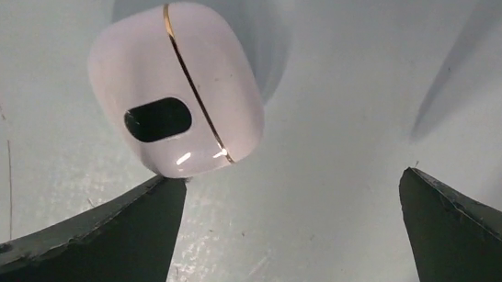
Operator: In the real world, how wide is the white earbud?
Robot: 44 millimetres.
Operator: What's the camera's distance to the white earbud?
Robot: 109 millimetres.
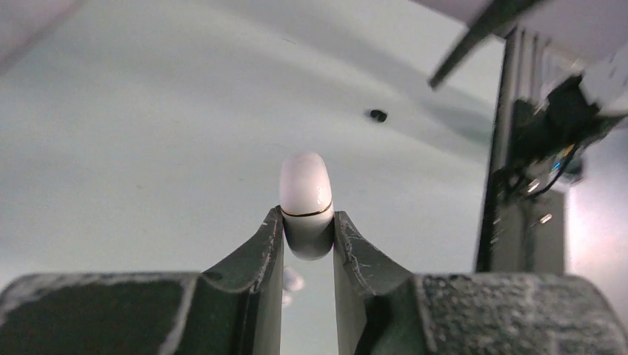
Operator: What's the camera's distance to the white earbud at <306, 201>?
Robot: 128 millimetres.
